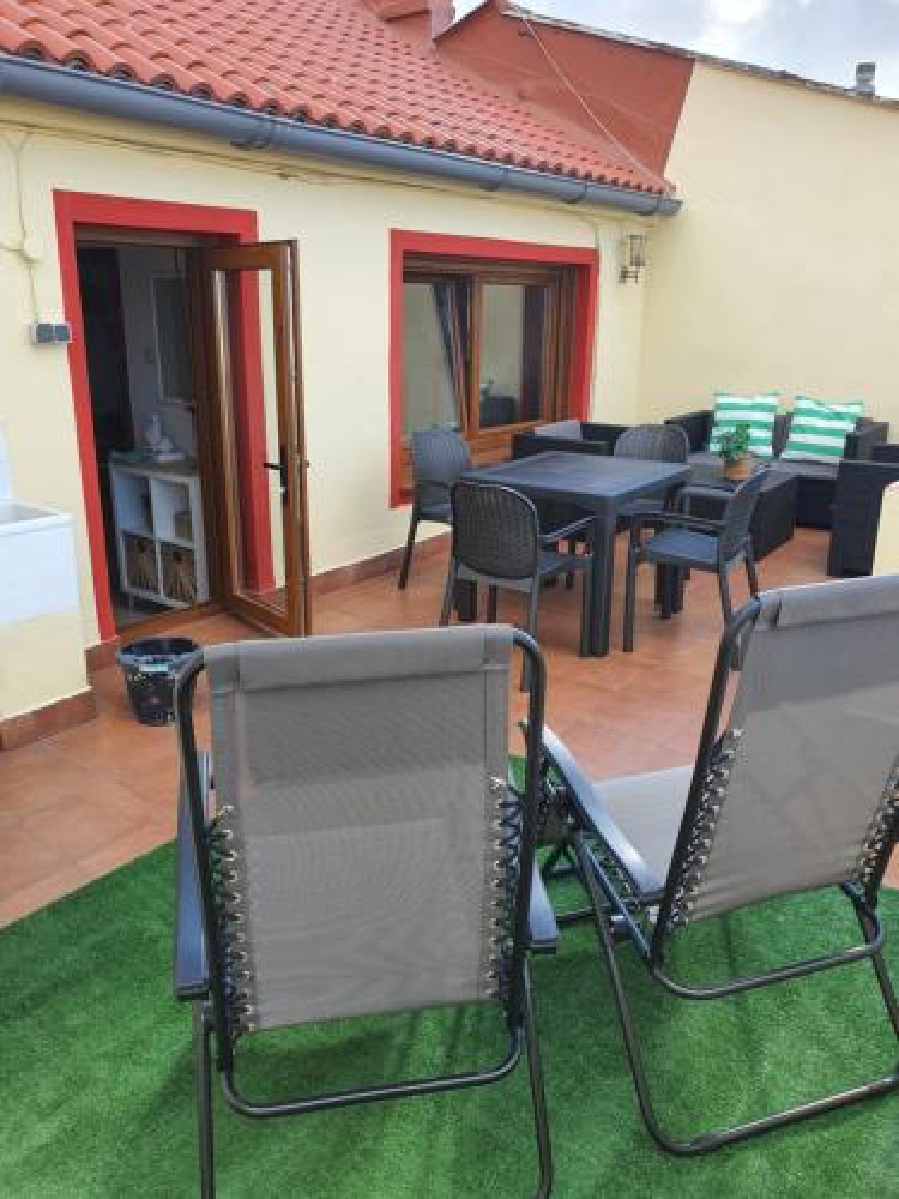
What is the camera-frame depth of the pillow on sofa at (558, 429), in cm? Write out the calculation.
Edge pixels: (533, 428), (582, 434)
Physical span across the view ≈ 35.3 cm
Apparent span = √((582 − 533)² + (434 − 428)²) = 49 px
Focal length ≈ 930 px
Depth = focal length × physical span ÷ apparent span = 930 × 35.3 ÷ 49 = 670.0 cm
